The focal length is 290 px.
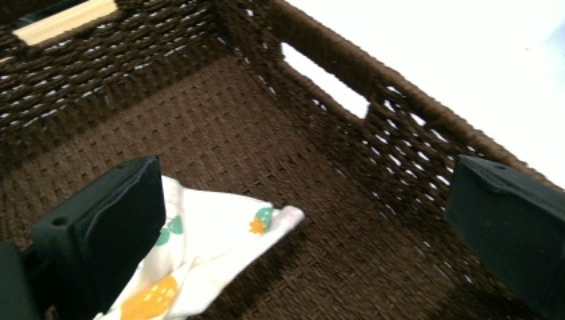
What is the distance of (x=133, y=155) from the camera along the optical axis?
0.259 metres

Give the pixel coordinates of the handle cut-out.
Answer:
(327, 83)

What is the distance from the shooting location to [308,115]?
0.233m

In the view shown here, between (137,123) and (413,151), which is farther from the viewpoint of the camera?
(137,123)

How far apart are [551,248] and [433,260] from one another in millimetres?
164

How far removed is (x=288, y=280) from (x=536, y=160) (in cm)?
23.0

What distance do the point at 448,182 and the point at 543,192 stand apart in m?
0.088

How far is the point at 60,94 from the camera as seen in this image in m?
0.271

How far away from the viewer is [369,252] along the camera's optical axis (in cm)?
21.0

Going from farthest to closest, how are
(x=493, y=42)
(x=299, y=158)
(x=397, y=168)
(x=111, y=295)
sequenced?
(x=493, y=42)
(x=299, y=158)
(x=397, y=168)
(x=111, y=295)

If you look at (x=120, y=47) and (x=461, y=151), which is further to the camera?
(x=120, y=47)

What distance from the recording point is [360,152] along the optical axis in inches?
8.01

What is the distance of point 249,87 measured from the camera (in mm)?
290

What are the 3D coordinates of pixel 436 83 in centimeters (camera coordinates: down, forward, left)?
(-7.7, 28.7, -15.3)

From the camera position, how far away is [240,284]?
0.666 ft

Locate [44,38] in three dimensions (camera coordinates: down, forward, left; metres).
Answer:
(-0.101, 0.237, 0.197)

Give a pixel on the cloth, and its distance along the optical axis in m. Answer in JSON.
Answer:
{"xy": [207, 243], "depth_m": 0.207}

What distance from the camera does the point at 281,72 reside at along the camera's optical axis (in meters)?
0.224

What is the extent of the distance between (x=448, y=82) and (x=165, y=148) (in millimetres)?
280
